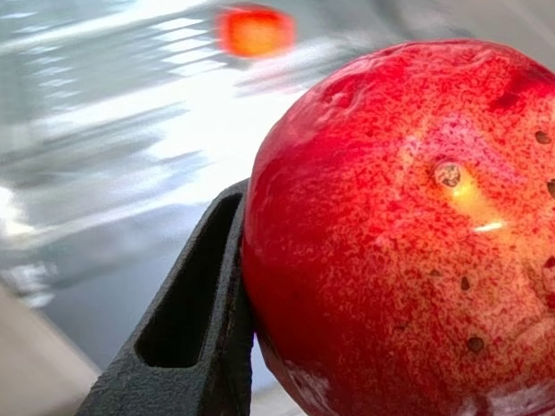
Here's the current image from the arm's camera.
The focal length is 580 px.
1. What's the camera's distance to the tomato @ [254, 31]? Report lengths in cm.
Approx. 73.9 centimeters.
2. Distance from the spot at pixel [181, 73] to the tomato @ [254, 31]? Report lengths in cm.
Approx. 10.4 centimeters.
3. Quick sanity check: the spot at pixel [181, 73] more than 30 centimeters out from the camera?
Yes.
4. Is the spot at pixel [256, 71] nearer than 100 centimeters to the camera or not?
Yes.
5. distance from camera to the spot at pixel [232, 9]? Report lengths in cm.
Approx. 73.9 centimeters.
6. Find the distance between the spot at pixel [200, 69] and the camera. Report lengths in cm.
Approx. 74.2 centimeters.
